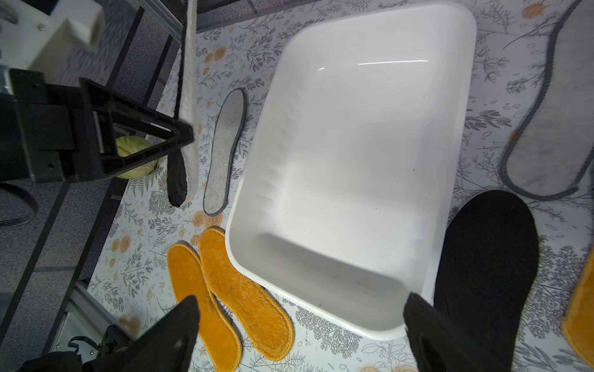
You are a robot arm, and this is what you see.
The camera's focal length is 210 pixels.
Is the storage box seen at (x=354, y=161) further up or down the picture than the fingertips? up
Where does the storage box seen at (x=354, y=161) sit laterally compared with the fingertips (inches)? right 3.1
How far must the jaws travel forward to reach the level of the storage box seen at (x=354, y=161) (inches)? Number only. 9.0
